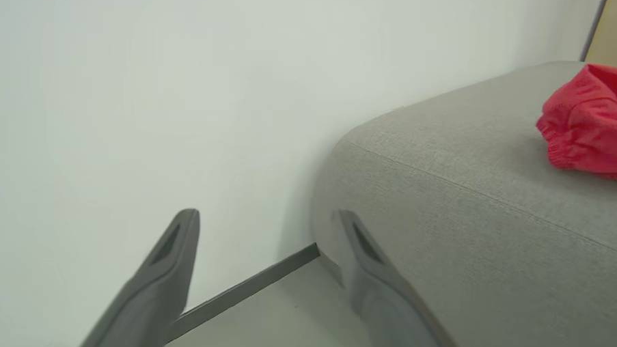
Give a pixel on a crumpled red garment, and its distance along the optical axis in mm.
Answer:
(614, 126), 348 mm

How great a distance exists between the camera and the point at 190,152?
458mm

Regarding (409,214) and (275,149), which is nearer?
(409,214)

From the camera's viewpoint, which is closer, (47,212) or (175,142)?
(47,212)

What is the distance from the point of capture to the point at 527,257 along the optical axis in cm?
38.2

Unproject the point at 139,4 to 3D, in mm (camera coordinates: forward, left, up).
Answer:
(342, 183, 184)

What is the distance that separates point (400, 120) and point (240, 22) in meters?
0.30

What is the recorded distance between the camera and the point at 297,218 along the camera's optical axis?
27.03 inches

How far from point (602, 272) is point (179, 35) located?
510 millimetres

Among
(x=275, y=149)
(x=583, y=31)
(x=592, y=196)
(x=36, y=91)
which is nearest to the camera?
(x=36, y=91)

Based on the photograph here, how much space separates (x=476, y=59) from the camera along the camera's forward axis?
0.91 metres

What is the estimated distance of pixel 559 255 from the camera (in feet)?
1.20

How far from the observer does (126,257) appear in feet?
1.49

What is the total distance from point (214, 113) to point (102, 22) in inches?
6.86

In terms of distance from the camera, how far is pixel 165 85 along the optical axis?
0.40m

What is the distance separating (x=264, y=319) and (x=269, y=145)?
0.33 meters

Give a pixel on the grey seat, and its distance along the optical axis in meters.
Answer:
(484, 223), 0.411 meters

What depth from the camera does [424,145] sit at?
0.50m

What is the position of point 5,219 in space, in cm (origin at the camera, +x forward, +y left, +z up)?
(33.1, 33.5, -5.2)
